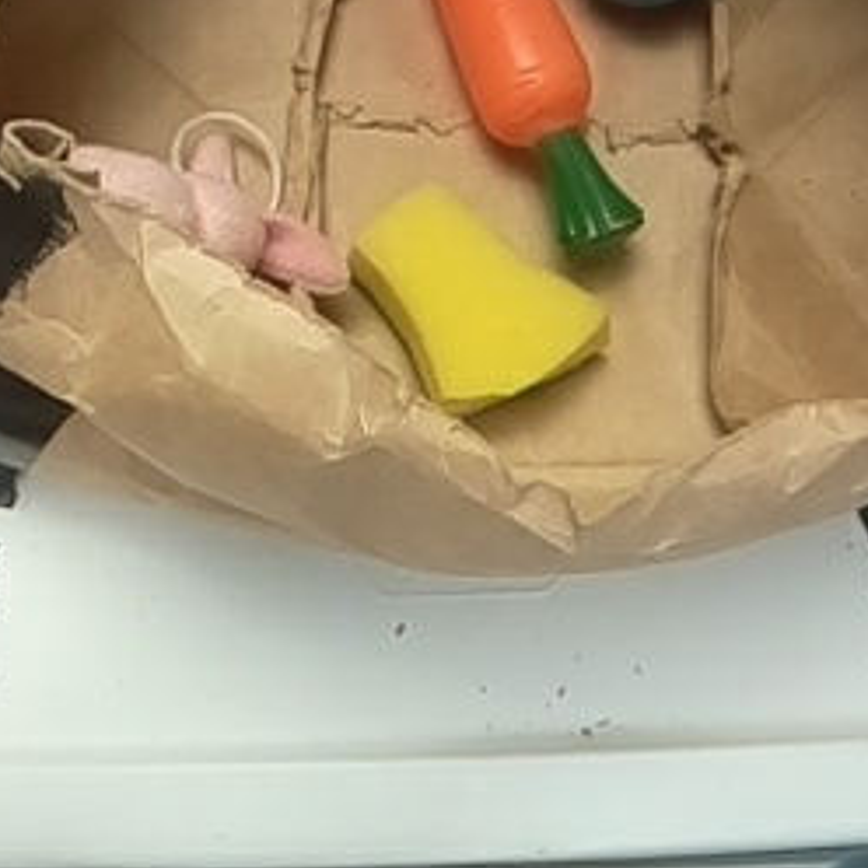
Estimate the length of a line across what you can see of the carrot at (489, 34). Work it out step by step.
Actual span ≈ 2.8 cm
Edge pixels: (451, 50), (558, 5)
Span in pixels = sqrt((558 - 451)^2 + (50 - 5)^2) = 116 px
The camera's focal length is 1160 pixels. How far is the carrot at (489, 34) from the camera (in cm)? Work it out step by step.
Distance = focal length * actual span / span in pixels = 1160 * 2.8 / 116 = 28.0 cm
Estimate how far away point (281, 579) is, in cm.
29.5
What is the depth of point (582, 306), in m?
0.272
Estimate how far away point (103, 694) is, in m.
0.293
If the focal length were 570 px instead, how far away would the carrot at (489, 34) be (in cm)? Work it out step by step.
Distance = focal length * actual span / span in pixels = 570 * 2.8 / 116 = 13.8 cm
